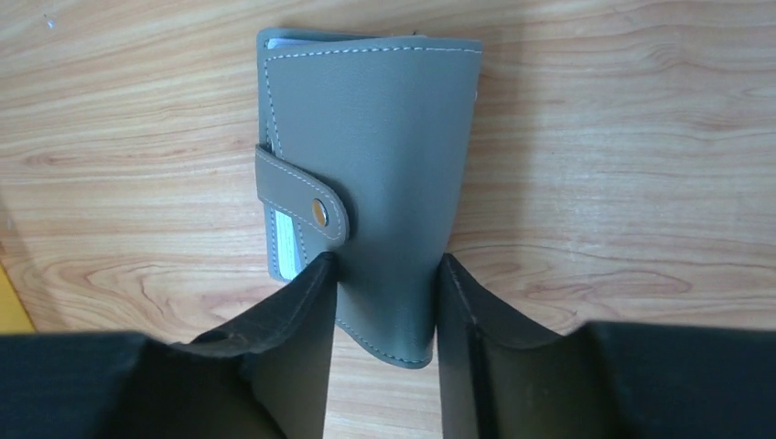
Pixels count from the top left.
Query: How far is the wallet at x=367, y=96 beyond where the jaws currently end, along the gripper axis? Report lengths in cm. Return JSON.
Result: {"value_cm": 1.8}
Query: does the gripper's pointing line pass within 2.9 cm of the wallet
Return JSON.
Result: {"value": false}
